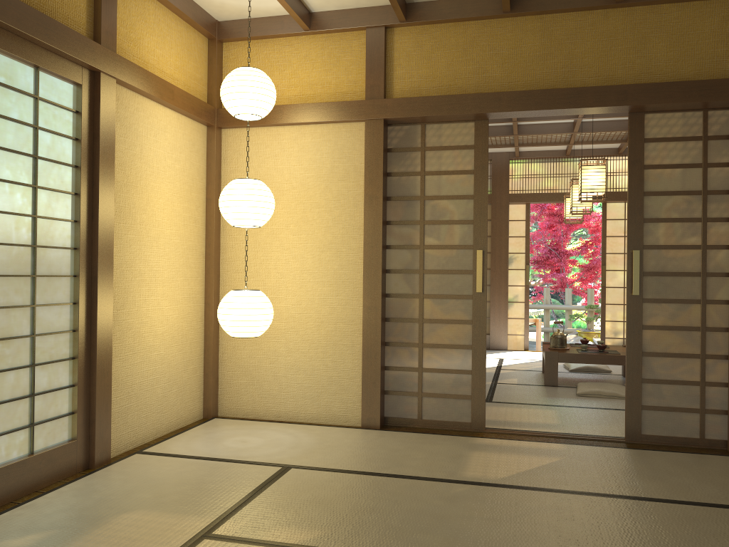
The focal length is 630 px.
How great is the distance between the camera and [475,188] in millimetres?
4538

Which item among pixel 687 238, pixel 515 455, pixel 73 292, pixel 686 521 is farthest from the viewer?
pixel 687 238

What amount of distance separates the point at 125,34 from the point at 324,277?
6.77 ft

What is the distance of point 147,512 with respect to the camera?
2.88 m

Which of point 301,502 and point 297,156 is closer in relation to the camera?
point 301,502

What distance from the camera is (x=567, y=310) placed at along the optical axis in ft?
39.1

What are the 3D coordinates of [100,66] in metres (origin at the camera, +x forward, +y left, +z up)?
(3.52, 1.47, 1.15)

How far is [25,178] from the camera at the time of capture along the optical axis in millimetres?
3116

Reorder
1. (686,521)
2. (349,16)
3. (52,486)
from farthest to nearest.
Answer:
1. (349,16)
2. (52,486)
3. (686,521)

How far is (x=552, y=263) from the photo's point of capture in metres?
12.5

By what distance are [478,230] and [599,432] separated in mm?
1668

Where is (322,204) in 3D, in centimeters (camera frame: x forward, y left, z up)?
(470, 31, 52)

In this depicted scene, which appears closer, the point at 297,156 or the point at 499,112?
the point at 499,112

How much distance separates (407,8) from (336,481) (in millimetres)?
3219

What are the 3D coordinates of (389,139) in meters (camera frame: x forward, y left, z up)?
(4.71, -0.19, 1.00)

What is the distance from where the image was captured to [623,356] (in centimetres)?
622

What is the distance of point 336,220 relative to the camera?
4.67 m

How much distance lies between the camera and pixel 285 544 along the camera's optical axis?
2.56 metres

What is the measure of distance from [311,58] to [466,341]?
2396mm

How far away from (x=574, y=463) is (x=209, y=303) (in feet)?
9.18

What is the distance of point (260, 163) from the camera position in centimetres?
482

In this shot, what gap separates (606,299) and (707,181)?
542 centimetres

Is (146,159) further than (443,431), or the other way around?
(443,431)
